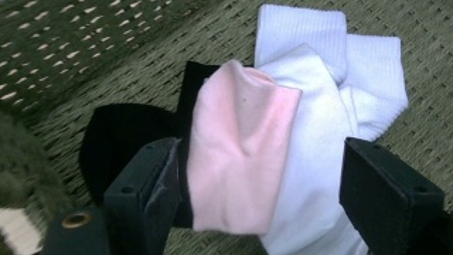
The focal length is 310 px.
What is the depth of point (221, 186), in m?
0.17
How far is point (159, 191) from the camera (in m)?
0.08
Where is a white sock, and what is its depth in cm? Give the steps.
Location: (292, 26)
Endpoints: (256, 38), (344, 48)
Span in pixels = sqrt((344 - 256)^2 + (48 - 38)^2) = 89 px
Physical span: about 6.8 cm
Depth = focal length * physical span / span in pixels = 310 * 6.8 / 89 = 23.7 cm
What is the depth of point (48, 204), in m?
0.16
